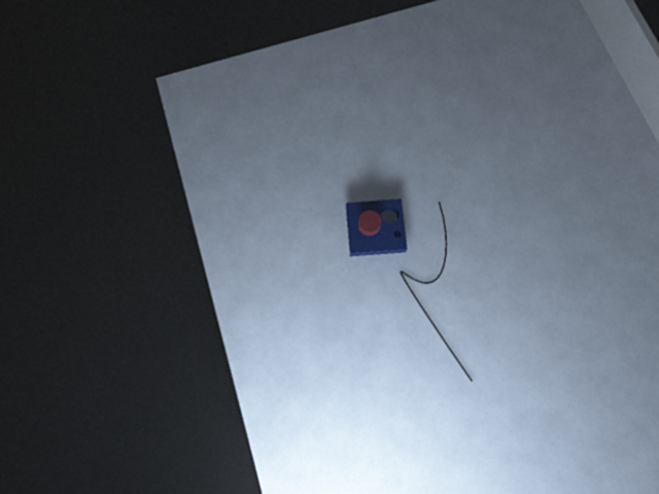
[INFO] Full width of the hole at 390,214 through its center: 4 centimeters
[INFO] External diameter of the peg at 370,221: 5 centimeters
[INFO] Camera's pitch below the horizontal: 75°
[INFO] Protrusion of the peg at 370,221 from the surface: 3 centimeters
